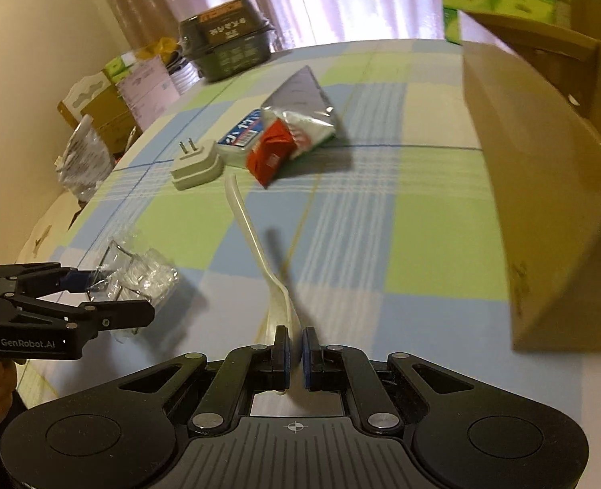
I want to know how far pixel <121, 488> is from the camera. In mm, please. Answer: 30
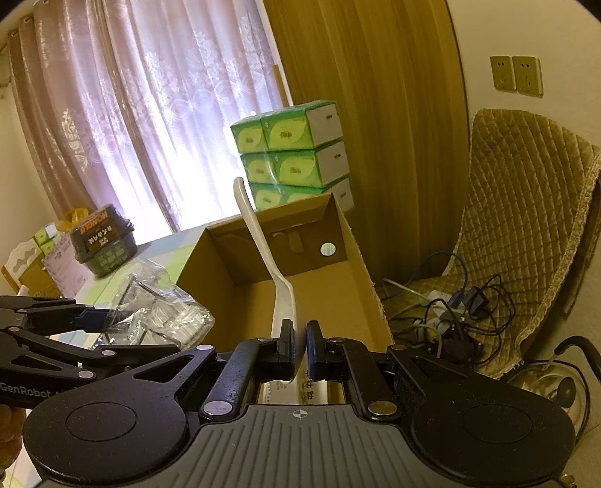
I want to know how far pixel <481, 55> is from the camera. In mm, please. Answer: 460
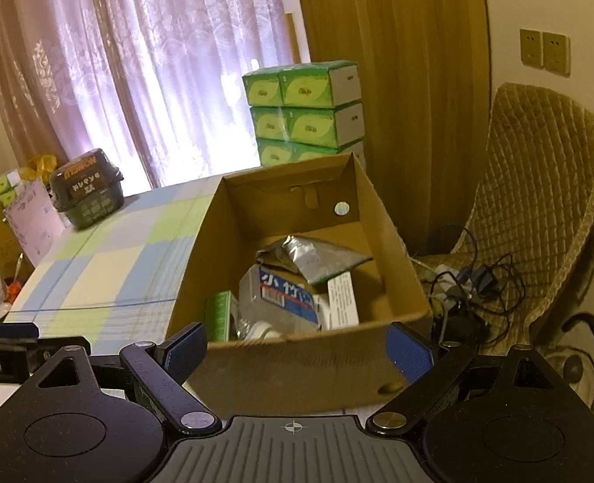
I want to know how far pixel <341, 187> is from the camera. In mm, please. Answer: 523
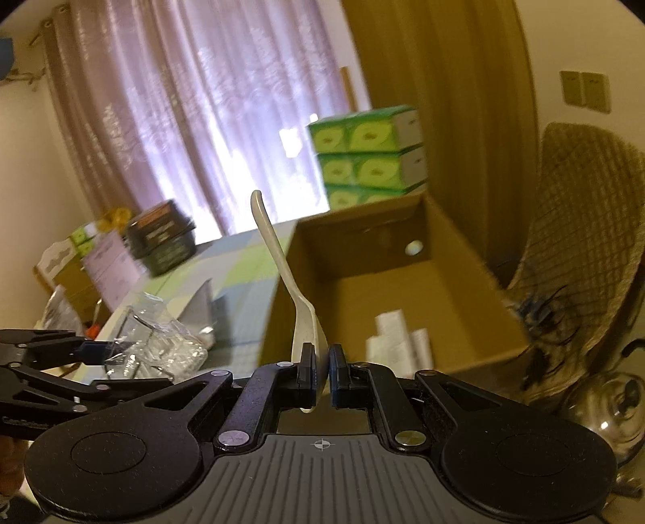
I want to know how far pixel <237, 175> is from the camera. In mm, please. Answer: 1606
